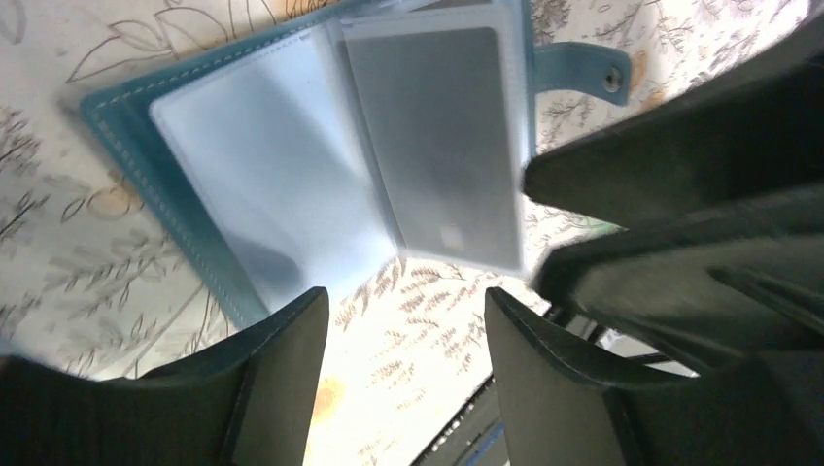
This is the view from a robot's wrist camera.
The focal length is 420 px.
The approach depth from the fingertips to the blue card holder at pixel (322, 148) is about 38 mm.
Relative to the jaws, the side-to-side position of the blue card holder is 31 mm left.
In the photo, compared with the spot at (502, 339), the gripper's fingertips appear higher.
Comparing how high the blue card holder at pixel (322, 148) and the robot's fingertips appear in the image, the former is higher.
